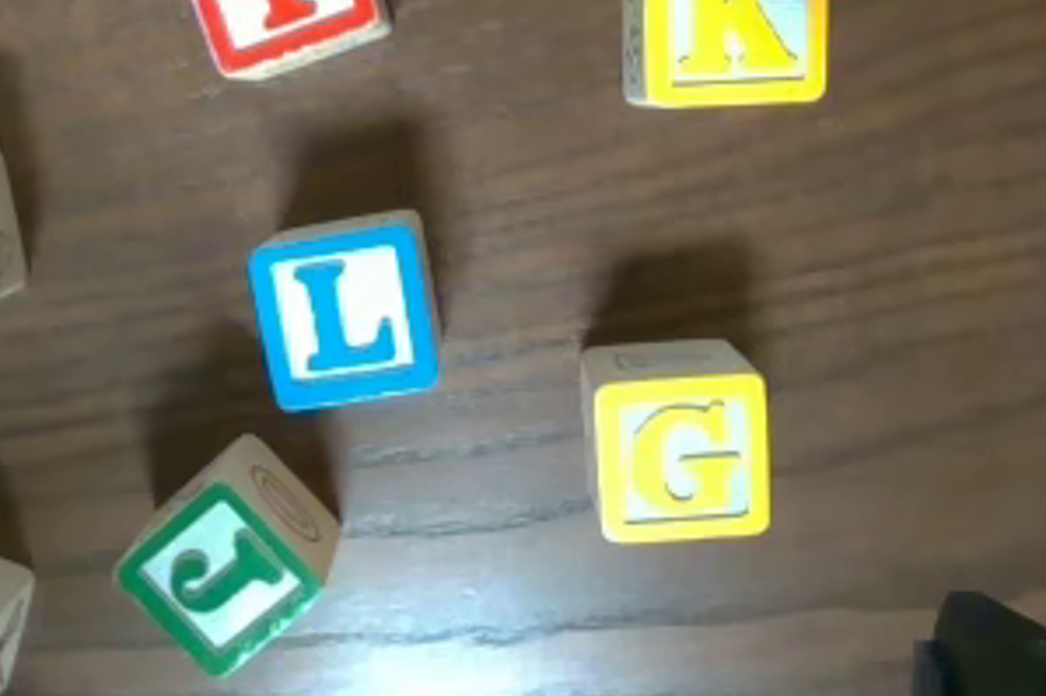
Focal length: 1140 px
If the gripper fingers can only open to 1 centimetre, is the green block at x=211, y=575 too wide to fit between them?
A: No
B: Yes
B
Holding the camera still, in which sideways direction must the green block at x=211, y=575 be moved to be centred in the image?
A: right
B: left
A
